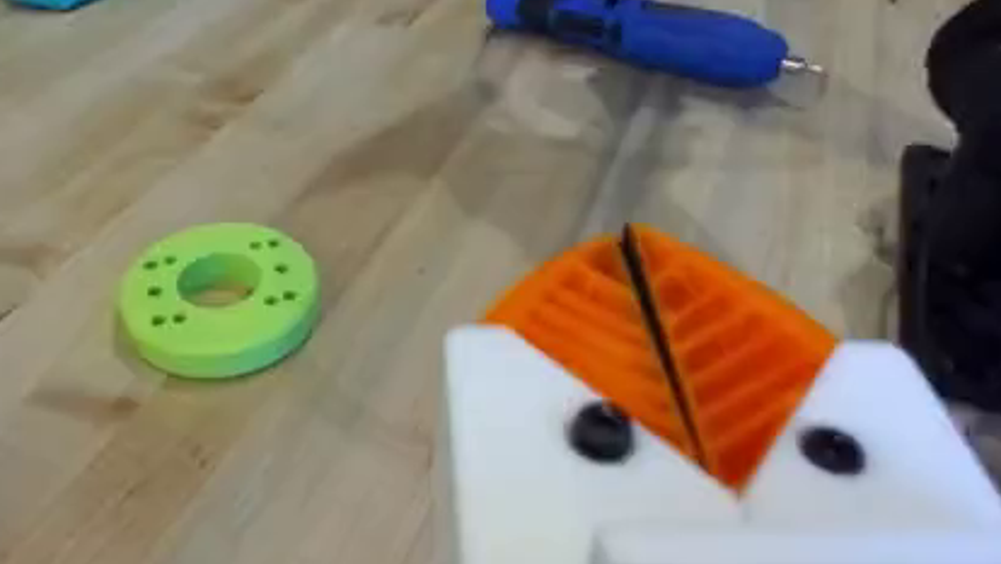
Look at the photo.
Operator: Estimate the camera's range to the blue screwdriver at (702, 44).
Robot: Estimated at 0.562 metres.
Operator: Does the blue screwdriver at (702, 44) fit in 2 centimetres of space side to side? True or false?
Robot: False.
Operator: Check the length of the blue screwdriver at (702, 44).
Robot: I'd say 0.232 metres.
